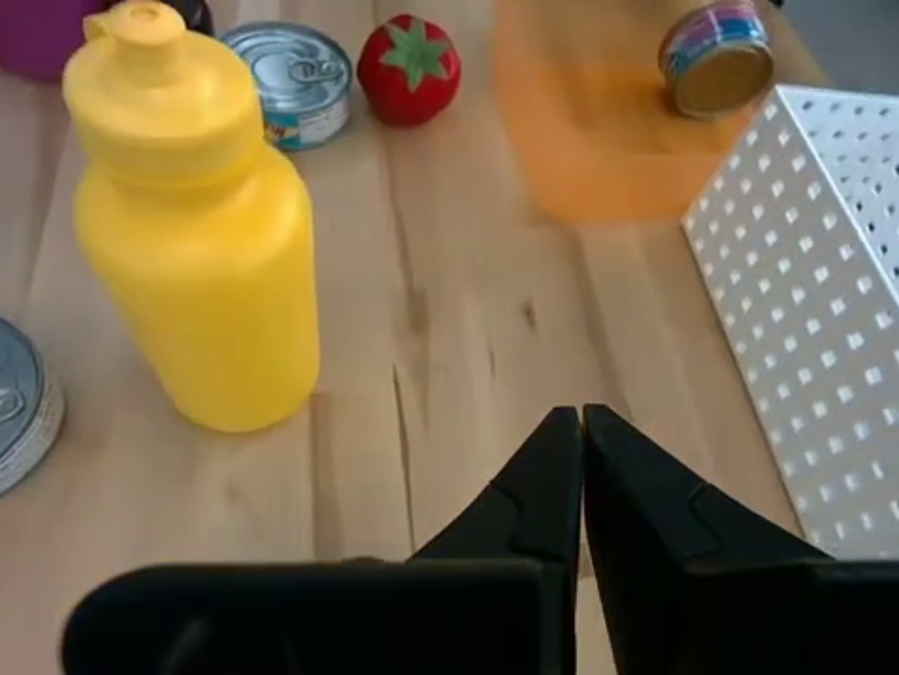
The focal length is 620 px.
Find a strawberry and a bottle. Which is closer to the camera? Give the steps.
Strawberry: pixel (409, 63), depth ≈ 38.3 cm
Bottle: pixel (191, 208), depth ≈ 18.5 cm
Compare the depths: 18.5 < 38.3
Answer: bottle
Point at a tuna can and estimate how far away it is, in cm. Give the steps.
Pixel: (715, 55)
Opposite edges: (666, 78), (766, 39)
Span in the image = √((766 - 666)² + (78 - 39)²) = 107 px
Actual span ≈ 7.8 cm
Distance = focal length · actual span / span in the image = 620 · 7.8 / 107 = 45.2 cm
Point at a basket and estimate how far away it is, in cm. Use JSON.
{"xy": [869, 319], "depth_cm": 29.4}
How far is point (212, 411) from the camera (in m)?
0.276
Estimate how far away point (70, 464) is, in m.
0.271
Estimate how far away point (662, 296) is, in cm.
40.9
